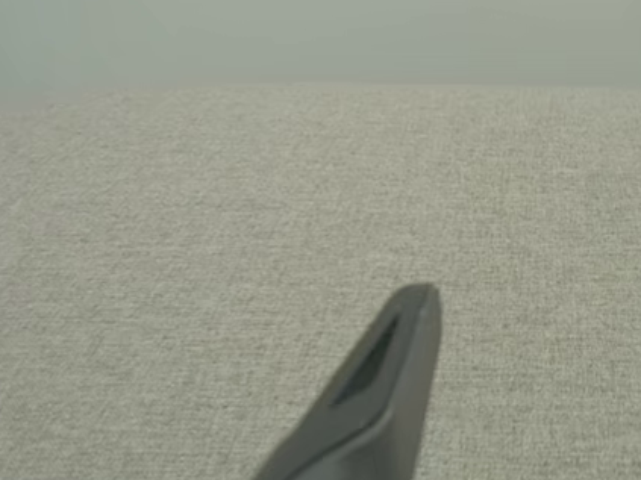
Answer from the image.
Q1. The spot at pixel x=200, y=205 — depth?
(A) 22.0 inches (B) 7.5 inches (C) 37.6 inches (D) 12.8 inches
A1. D

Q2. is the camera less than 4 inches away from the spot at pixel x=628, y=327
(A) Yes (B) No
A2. B

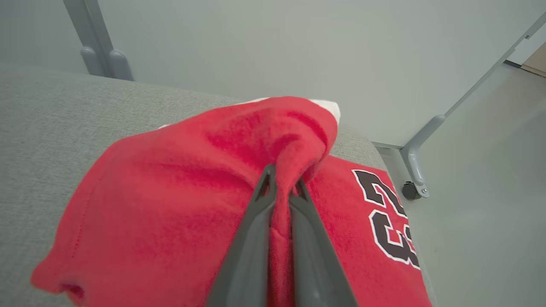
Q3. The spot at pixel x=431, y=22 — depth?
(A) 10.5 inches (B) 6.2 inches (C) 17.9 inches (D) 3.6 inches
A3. C

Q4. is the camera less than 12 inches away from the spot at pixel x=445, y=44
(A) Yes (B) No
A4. B

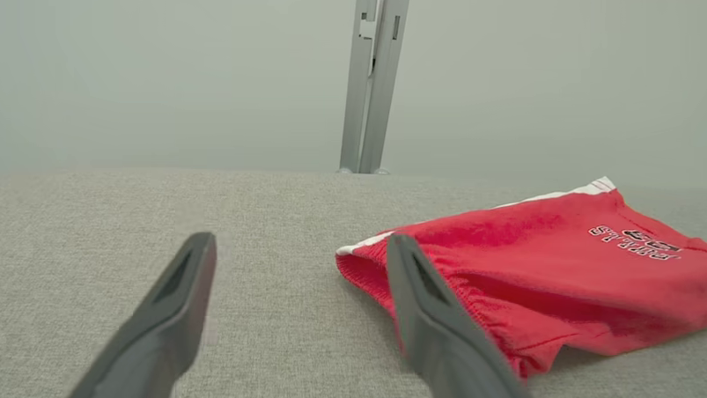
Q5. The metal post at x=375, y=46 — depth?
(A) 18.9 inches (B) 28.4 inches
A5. B

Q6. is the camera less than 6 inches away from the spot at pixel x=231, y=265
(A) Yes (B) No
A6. B

